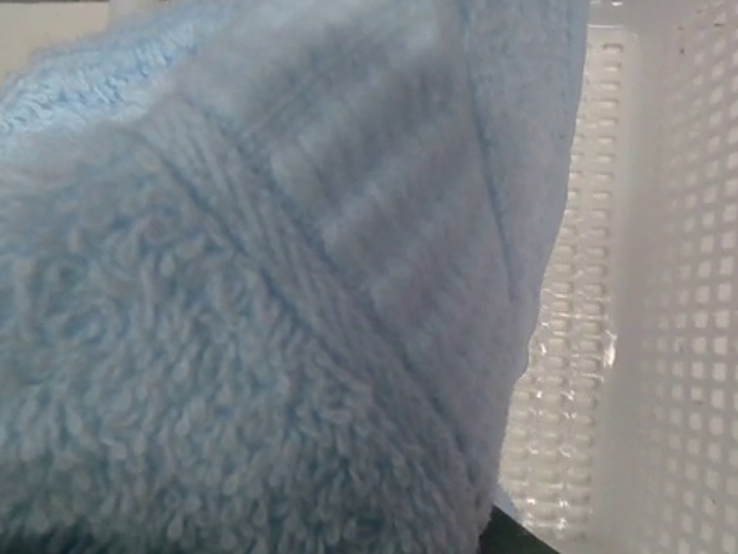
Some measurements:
- What distance is the point at <662, 291> from the camera at? (Unit: cm) No need to be exact.
- Approximately 30 cm.
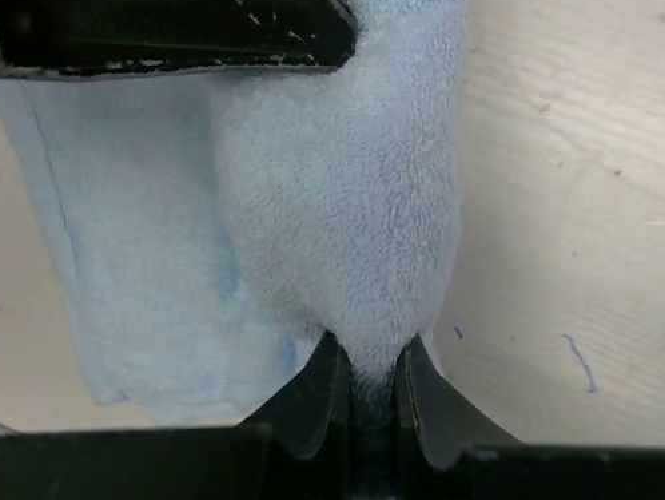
- What distance is the point at <620, 425> from the camera at? (Unit: cm) No need to be exact.
- Approximately 18 cm.
